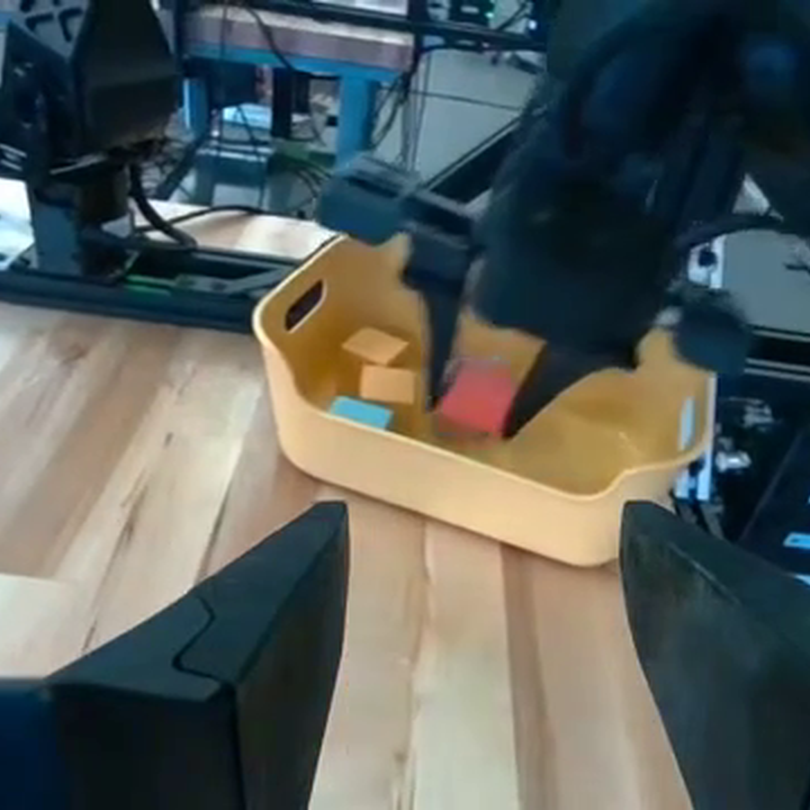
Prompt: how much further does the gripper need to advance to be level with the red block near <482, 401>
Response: 23.6 centimeters

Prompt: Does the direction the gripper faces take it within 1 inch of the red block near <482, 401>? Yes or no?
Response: no

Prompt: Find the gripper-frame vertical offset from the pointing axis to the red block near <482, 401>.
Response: down: 6.0 centimeters

